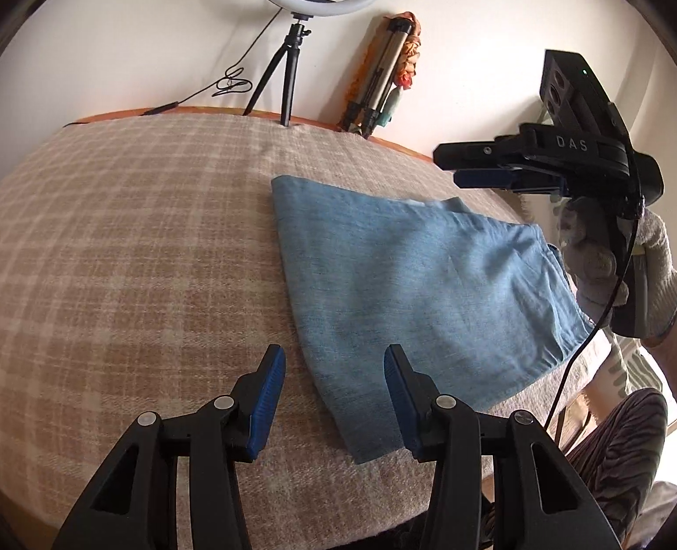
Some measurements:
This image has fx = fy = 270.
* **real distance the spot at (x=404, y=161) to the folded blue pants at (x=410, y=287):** 410 millimetres.
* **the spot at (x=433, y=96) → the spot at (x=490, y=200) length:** 309 millimetres.
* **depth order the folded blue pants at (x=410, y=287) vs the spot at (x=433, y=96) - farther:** The spot at (x=433, y=96).
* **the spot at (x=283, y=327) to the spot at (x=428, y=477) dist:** 134 millimetres.
